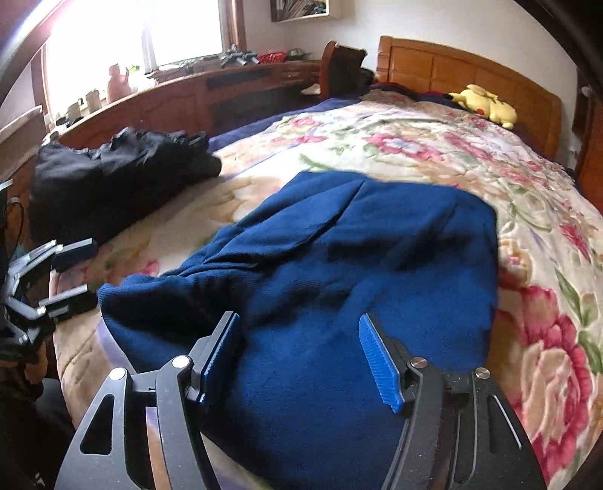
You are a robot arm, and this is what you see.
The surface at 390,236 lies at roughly 17.7 centimeters from the camera.
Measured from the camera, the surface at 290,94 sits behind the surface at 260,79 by 20.9 centimeters.
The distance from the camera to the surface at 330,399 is 10.2 centimeters.
